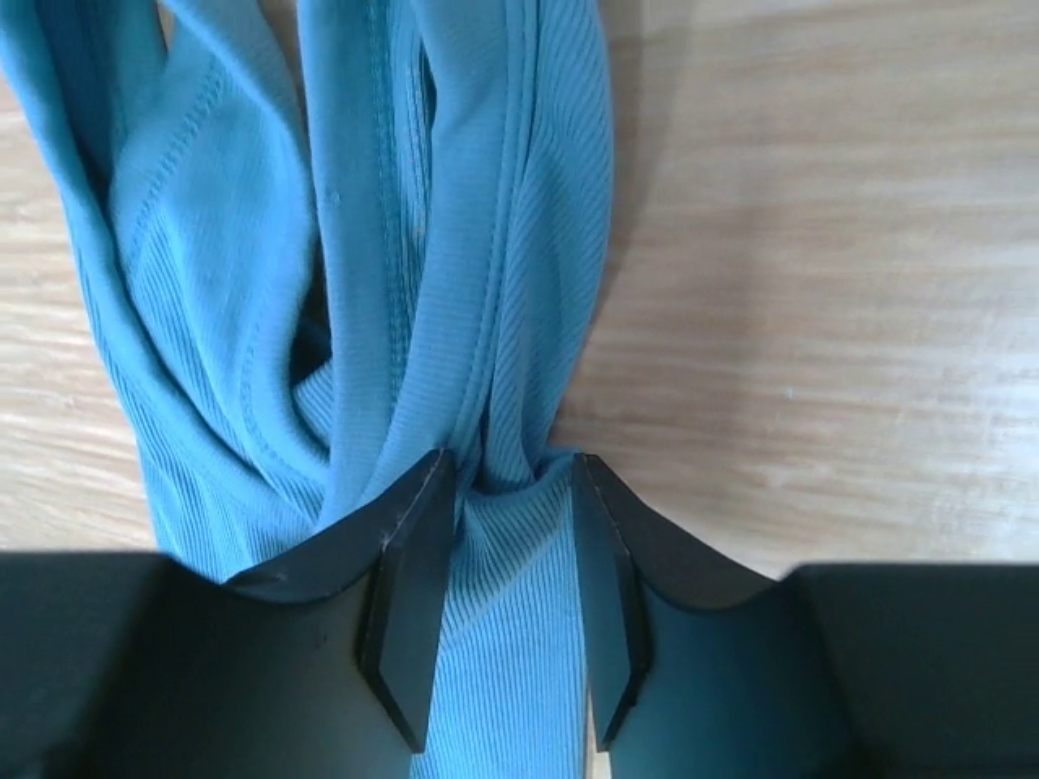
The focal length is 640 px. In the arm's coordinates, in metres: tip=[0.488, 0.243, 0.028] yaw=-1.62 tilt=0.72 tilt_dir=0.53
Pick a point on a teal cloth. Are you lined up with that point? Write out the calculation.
Teal cloth: at (439, 187)
Spot straight below the gripper: (510, 465)
Gap right in the image ≈ -0.015 m
Gap up in the image ≈ 0.062 m
Image right, in the arm's axes = (cos(yaw), sin(yaw)) = (cos(-1.62), sin(-1.62)) = (-0.049, -0.999)
Image up, in the arm's axes = (-sin(yaw), cos(yaw)) = (0.999, -0.049)
Move = gap right × image right + gap up × image up = -0.015 × (-0.049, -0.999) + 0.062 × (0.999, -0.049) = (0.063, 0.012) m
Target = tip + move = (0.488, 0.243) + (0.063, 0.012) = (0.551, 0.255) m
Length of the move = √(0.063² + 0.012²) = 0.064 m
Lined up (within 0.02 m)? 0.064 ≥ 0.02, so no
